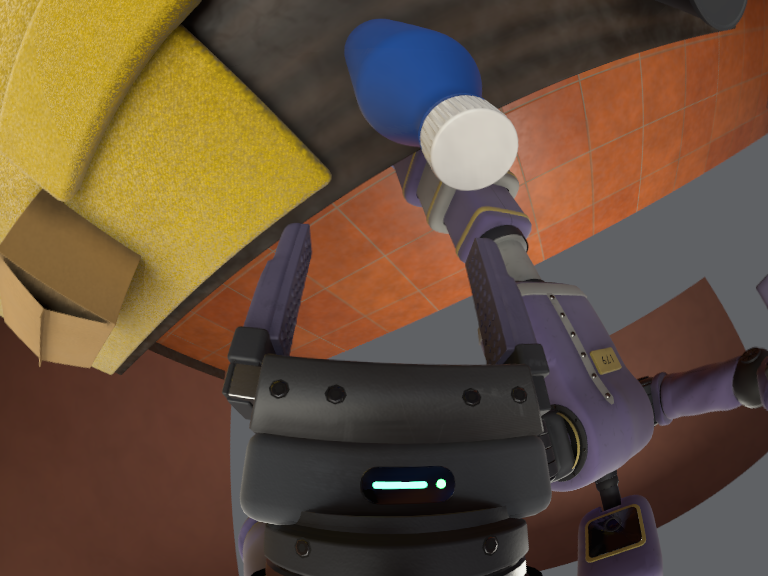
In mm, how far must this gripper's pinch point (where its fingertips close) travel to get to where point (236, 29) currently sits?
301

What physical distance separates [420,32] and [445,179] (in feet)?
0.307

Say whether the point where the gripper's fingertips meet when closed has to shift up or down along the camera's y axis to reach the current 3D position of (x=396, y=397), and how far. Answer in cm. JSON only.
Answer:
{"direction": "down", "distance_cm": 4.3}

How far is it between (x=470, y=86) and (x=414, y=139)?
0.038 meters

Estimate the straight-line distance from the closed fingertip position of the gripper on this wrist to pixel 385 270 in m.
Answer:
1.739

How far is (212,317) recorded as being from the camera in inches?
77.68

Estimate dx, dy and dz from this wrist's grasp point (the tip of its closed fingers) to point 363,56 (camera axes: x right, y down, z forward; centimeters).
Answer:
(-1.5, -11.3, 1.0)

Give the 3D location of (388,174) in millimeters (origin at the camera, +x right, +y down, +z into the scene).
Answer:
(21, -519, 1331)

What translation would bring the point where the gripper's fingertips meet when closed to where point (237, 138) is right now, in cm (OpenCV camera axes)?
(-16.8, -14.9, 15.9)

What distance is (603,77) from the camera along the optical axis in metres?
0.946

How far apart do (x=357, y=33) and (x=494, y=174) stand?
20.7 centimetres

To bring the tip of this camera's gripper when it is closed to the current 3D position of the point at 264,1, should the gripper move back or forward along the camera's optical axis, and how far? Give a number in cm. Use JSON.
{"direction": "forward", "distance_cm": 6.1}

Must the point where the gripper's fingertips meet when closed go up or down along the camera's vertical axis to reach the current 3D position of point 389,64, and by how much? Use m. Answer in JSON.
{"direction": "up", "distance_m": 0.091}

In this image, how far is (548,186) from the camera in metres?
1.486

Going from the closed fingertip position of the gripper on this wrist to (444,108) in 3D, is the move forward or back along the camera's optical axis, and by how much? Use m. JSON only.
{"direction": "back", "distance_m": 0.034}

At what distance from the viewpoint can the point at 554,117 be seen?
1.142 metres

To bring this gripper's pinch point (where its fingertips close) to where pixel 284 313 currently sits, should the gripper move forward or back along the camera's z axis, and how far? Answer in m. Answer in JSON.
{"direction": "back", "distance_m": 0.039}

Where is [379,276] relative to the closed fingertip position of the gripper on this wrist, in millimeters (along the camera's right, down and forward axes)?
(-32, -53, 1774)

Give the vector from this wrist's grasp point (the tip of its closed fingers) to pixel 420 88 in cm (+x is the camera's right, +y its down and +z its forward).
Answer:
(1.3, -6.8, -1.6)

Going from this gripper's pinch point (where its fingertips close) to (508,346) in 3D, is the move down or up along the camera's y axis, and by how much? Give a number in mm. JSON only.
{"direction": "down", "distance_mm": 37}
